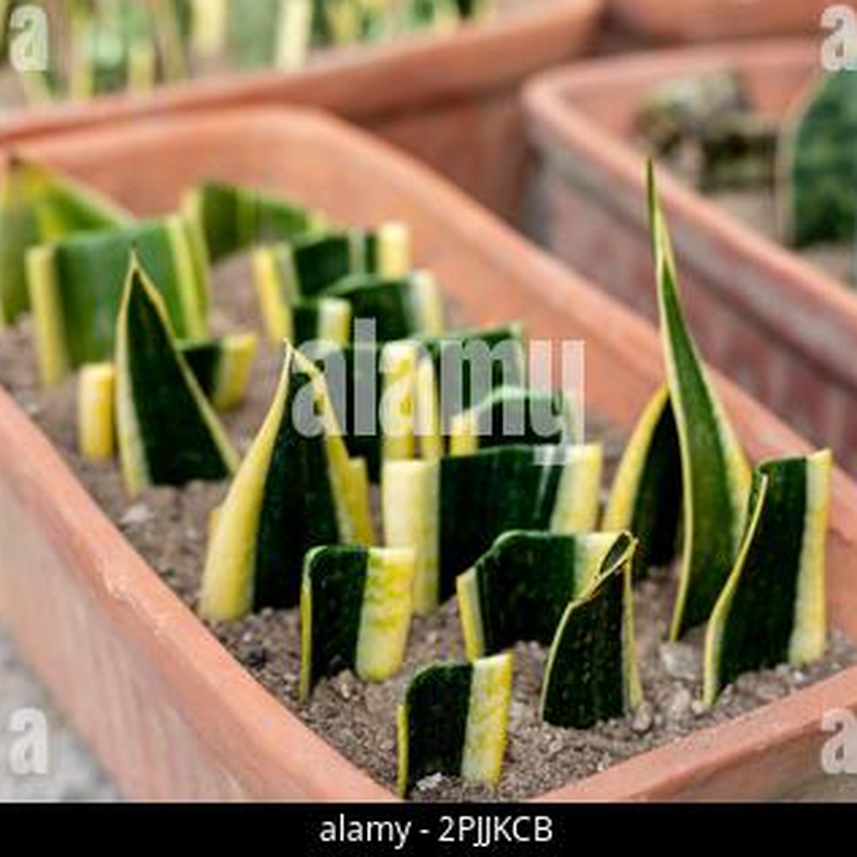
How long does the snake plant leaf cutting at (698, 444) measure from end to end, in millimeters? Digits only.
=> 130
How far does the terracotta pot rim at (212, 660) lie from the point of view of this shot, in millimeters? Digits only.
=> 708
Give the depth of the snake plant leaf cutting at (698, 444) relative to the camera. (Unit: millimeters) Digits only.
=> 764
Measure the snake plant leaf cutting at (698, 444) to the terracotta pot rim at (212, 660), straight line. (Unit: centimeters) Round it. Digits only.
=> 16
